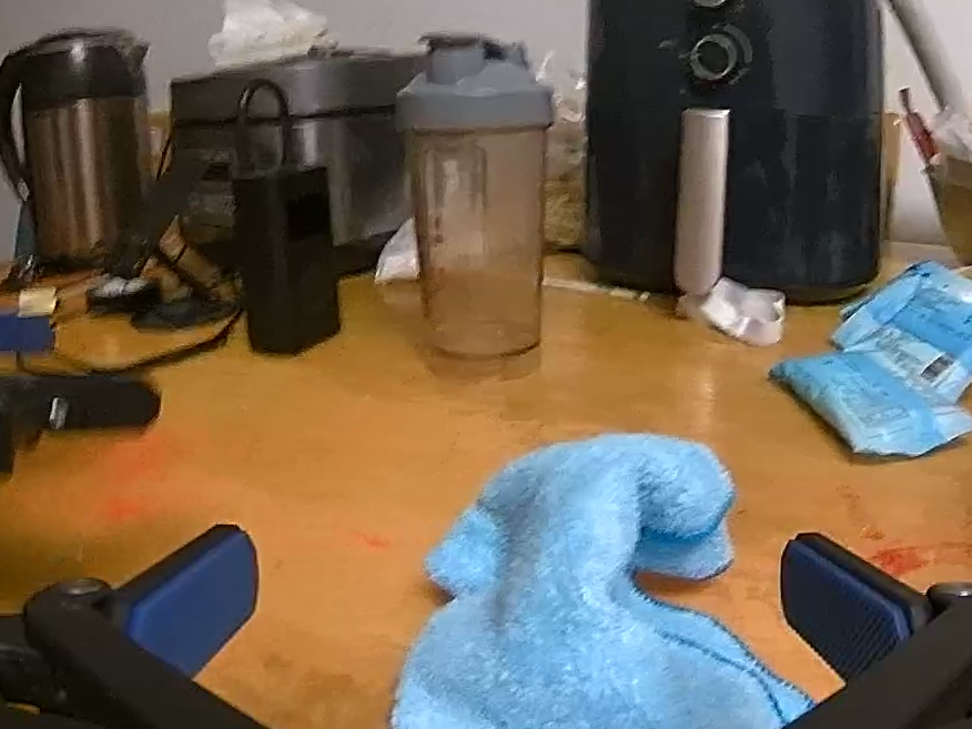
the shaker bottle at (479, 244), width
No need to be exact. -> 0.08 m
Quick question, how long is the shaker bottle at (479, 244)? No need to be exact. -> 0.19 m
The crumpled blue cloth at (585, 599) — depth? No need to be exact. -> 0.19 m
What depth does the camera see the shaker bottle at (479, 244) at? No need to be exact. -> 0.47 m
